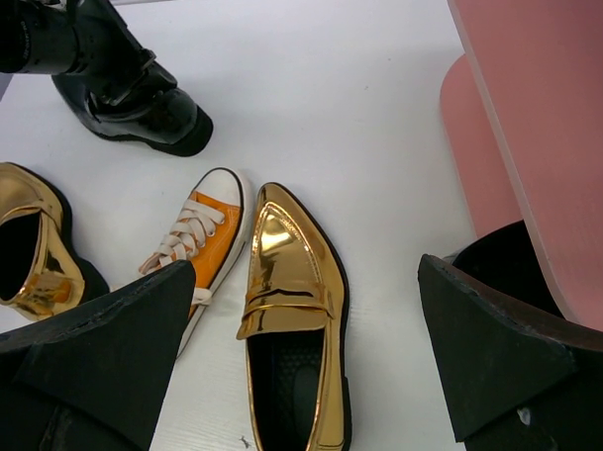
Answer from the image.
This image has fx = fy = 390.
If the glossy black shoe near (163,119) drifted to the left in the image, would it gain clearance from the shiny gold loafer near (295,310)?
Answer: yes
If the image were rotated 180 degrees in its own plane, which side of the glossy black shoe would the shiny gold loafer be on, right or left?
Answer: left
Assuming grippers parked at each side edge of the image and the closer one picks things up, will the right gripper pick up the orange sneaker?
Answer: no
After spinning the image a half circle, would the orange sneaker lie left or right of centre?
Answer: right
